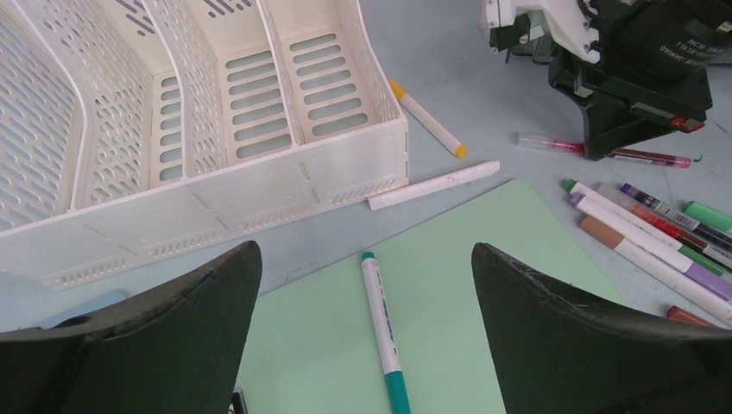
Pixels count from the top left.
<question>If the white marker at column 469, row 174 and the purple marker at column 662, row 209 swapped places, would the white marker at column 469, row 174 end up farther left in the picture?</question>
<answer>no</answer>
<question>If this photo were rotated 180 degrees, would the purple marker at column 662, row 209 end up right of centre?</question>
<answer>no</answer>
